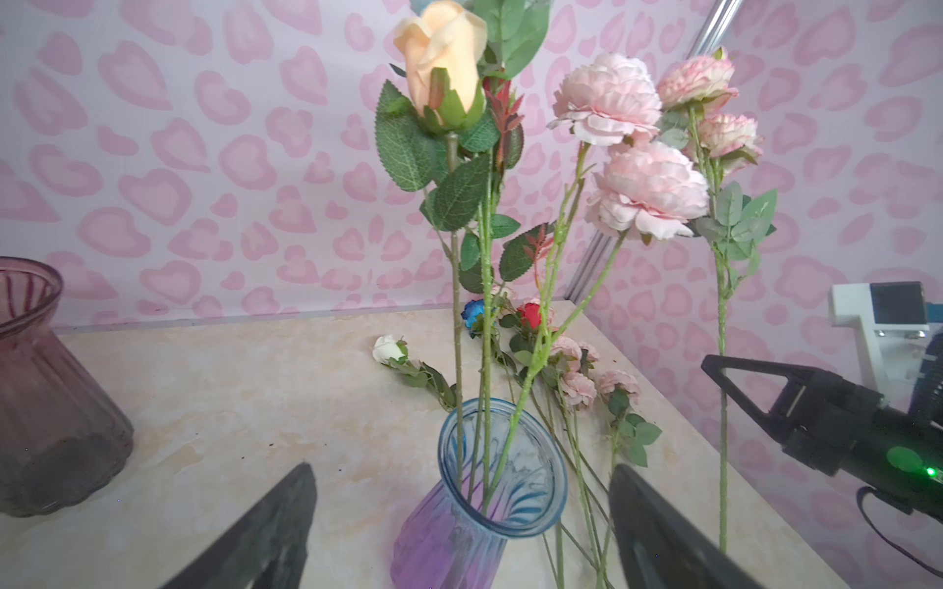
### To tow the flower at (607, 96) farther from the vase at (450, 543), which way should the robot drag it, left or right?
Right.

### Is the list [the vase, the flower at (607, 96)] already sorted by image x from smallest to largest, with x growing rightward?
Yes.

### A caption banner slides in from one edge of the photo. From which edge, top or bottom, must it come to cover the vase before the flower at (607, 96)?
Bottom.

